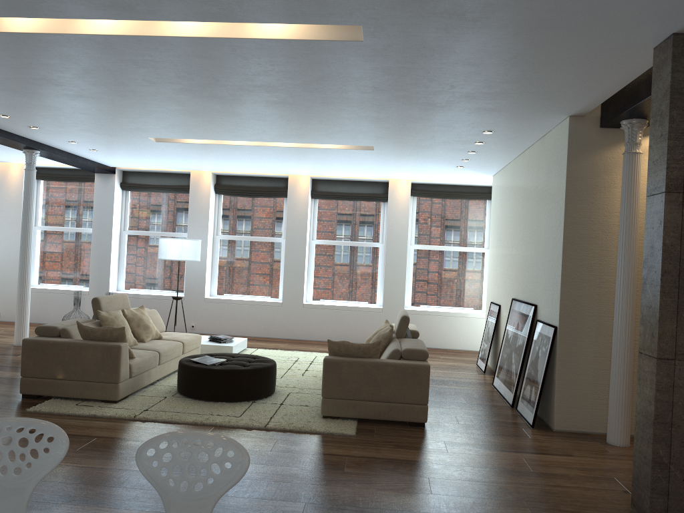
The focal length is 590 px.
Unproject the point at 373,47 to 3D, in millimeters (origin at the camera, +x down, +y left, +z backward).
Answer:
(-1445, -215, -4100)

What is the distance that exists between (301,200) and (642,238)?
6.42 m

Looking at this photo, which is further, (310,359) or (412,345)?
(310,359)

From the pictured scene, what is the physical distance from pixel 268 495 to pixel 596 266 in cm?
370

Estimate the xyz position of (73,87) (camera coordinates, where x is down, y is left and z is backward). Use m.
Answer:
(-1.58, 2.51, -5.55)

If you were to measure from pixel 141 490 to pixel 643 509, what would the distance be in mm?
3128

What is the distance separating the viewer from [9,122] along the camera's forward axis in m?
7.33

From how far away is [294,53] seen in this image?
4.29 meters

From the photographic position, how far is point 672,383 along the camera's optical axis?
11.7 ft

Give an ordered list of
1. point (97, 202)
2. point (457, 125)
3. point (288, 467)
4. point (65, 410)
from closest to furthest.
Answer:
point (288, 467)
point (65, 410)
point (457, 125)
point (97, 202)

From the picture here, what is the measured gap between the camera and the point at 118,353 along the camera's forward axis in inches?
224

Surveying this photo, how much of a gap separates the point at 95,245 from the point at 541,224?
8.25 m

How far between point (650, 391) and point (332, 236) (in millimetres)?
7912

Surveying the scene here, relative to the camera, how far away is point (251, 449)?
15.2ft

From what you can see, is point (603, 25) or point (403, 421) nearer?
point (603, 25)

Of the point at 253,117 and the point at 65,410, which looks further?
the point at 253,117

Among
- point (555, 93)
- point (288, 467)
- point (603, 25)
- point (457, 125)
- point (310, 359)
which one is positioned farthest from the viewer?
point (310, 359)

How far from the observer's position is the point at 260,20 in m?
3.73

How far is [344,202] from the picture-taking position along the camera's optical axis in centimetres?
1117

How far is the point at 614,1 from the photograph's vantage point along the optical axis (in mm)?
3215

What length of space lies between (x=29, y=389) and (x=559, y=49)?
5531 millimetres

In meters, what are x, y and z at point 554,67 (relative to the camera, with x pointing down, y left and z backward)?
(-1.37, -1.54, -4.32)

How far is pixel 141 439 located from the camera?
474 cm
